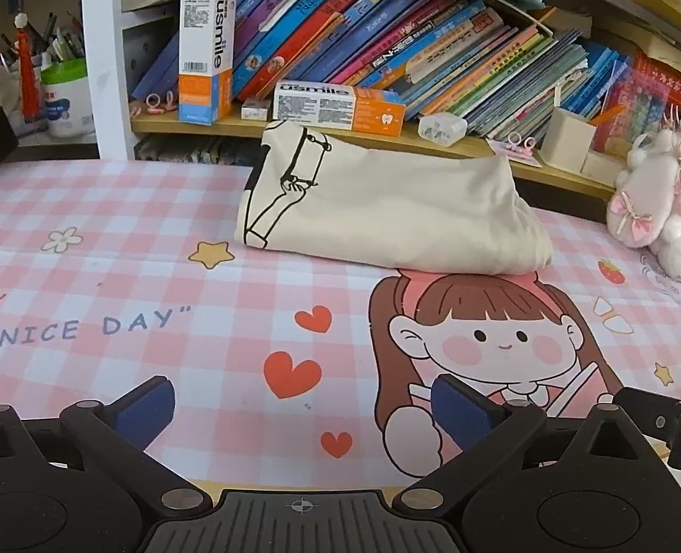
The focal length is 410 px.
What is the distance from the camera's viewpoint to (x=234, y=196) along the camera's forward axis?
14.91 inches

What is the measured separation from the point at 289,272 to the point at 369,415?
0.129 metres

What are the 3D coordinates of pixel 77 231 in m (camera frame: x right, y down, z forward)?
(-0.232, -0.041, 0.310)

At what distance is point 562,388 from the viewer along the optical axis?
0.254 meters

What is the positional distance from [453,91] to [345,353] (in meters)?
0.378

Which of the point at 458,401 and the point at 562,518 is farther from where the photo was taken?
the point at 458,401

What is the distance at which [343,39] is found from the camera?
1.391ft

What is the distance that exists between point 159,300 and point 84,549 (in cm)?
24.2

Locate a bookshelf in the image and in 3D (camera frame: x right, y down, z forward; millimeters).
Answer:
(357, 39), at (25, -277, 424)

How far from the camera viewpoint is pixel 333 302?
28.9cm

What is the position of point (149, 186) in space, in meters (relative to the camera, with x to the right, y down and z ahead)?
(-0.192, -0.093, 0.378)

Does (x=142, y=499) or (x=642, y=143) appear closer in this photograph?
(x=142, y=499)

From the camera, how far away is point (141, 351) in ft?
0.755

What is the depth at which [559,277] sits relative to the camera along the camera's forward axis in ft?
1.173

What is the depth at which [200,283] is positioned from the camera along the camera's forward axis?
28.4 centimetres

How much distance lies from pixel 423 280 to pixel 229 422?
186 mm

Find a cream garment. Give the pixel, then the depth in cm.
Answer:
(390, 214), 31.1 cm

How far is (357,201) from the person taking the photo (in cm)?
31.9

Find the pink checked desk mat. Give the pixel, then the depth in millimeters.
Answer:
(84, 287), 262 millimeters
